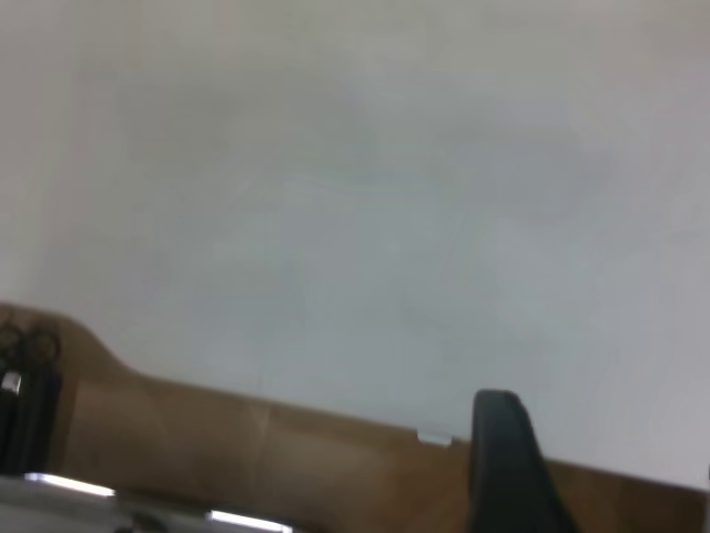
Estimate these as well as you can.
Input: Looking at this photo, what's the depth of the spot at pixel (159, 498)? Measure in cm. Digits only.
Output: 139.0
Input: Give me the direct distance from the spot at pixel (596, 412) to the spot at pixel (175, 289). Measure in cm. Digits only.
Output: 26.0
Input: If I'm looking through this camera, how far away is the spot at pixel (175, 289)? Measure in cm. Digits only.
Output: 40.9
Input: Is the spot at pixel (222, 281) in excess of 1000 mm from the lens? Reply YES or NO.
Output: NO
